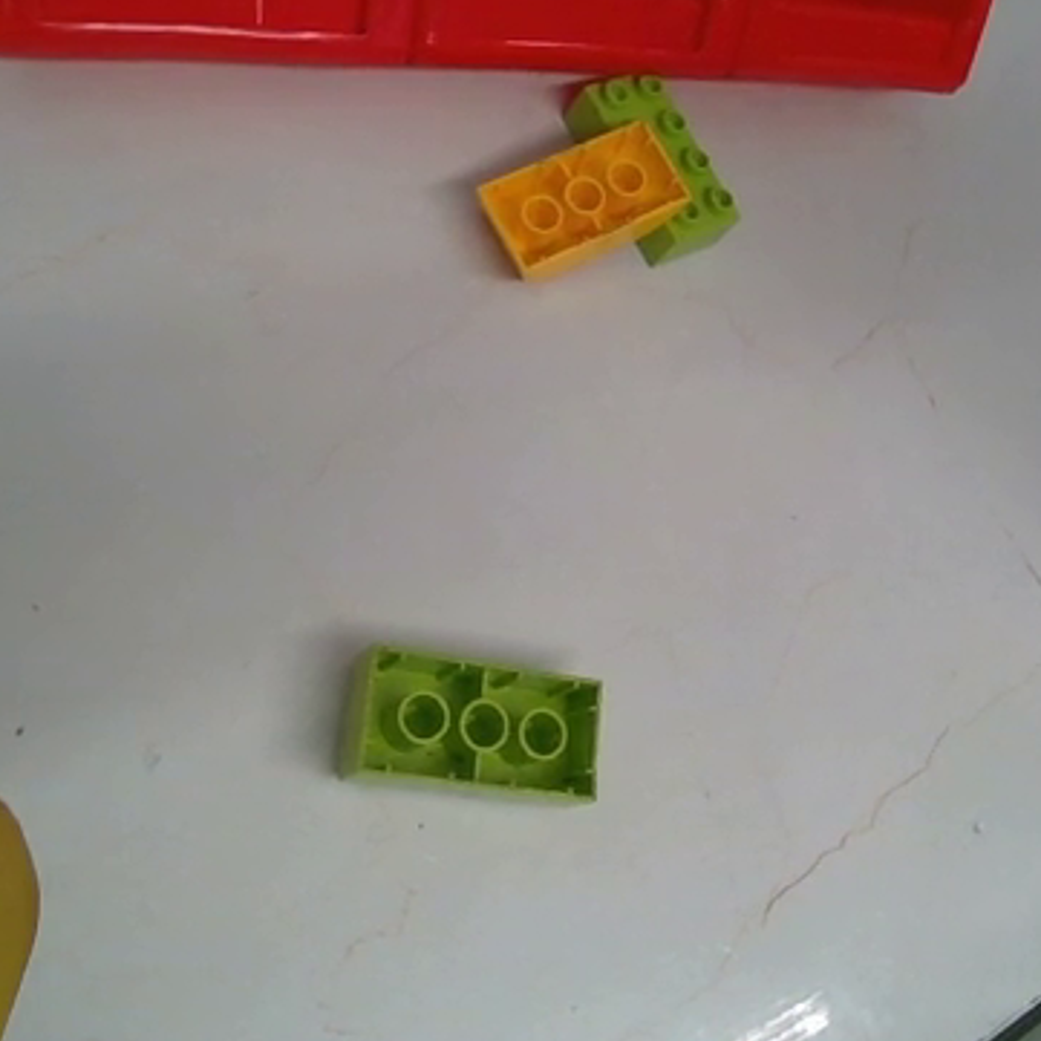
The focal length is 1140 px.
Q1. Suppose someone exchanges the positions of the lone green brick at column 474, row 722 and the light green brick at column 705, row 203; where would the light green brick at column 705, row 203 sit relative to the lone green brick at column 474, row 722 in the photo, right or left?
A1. left

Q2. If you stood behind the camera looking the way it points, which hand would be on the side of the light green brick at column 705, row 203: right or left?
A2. right

